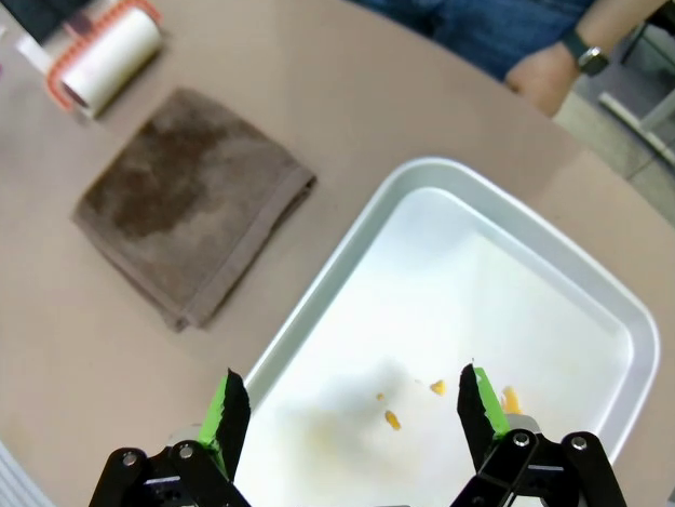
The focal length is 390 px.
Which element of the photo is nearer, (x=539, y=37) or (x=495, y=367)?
(x=495, y=367)

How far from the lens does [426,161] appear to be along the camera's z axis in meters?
0.30

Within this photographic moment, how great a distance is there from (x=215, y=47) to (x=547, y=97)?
0.38 meters

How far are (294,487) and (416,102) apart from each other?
0.34 meters

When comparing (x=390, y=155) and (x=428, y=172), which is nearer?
(x=428, y=172)

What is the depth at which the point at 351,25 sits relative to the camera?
36.4 centimetres

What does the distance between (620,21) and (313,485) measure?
541 mm

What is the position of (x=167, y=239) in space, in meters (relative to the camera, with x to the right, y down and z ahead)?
(-0.136, -0.012, 0.297)

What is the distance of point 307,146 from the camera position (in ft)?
1.08

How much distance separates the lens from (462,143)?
33.3cm

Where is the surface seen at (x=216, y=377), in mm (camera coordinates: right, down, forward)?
(-94, 96, 285)

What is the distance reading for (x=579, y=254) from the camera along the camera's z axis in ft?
0.93

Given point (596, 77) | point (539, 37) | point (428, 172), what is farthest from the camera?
point (596, 77)

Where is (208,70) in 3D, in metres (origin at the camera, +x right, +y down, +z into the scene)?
(-0.127, -0.182, 0.350)

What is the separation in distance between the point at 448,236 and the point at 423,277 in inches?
1.59

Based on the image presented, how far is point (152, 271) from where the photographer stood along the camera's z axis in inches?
11.41

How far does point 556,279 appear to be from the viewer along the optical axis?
30.3cm

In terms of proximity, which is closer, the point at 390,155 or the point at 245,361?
the point at 245,361

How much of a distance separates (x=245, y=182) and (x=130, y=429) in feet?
0.75

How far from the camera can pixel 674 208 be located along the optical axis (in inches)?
53.60

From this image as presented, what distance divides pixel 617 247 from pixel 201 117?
0.41m

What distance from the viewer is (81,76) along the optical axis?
0.29m

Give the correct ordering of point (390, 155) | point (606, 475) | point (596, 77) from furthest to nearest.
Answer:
point (596, 77) > point (390, 155) > point (606, 475)
